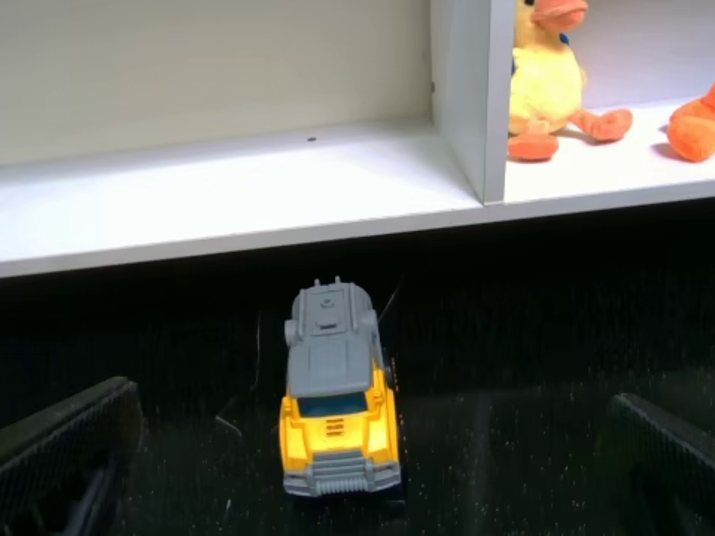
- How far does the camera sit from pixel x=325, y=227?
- About 29.7 cm
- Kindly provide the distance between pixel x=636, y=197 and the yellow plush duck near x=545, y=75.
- About 10.9 cm
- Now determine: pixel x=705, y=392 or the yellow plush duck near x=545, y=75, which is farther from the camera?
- The yellow plush duck near x=545, y=75
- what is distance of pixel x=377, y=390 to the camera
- About 22.7 cm
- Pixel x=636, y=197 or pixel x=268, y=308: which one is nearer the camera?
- Pixel x=636, y=197
